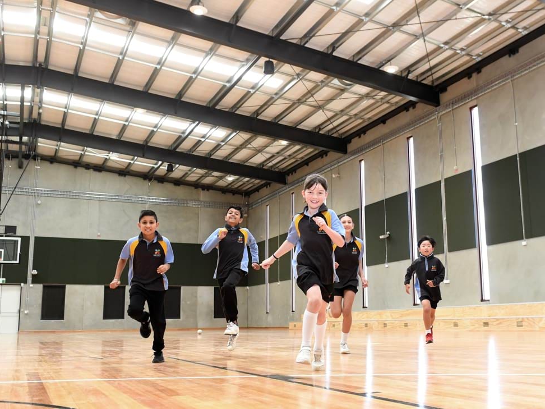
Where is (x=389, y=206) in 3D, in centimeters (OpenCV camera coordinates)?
(500, 7, 2373)

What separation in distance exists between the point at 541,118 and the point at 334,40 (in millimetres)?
7011

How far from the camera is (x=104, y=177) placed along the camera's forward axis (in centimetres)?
3545

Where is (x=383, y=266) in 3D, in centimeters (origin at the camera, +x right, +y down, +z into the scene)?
(477, 267, 2376)

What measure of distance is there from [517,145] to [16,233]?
2752cm

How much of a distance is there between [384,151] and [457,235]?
5946mm

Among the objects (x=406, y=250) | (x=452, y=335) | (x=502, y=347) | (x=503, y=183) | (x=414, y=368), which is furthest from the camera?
(x=406, y=250)

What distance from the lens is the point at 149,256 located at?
24.0 ft

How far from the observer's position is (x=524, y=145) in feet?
57.9

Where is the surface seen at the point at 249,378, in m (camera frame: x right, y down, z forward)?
(-0.20, 1.48, 4.70)

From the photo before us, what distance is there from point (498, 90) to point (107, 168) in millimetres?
24606

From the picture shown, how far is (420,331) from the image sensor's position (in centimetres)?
1932

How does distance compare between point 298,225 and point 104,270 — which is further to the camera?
point 104,270

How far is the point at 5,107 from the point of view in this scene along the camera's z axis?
2688 cm

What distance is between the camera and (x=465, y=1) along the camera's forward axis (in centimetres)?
1618

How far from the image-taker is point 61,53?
21671 mm

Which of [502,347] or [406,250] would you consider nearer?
[502,347]

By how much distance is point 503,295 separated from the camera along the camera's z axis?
17828mm

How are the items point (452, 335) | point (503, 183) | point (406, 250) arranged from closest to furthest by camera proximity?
point (452, 335), point (503, 183), point (406, 250)

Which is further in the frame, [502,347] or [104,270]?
[104,270]

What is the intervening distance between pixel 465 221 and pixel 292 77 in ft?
27.5

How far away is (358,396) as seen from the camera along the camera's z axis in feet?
11.4

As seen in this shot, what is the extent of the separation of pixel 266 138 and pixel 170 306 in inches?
553
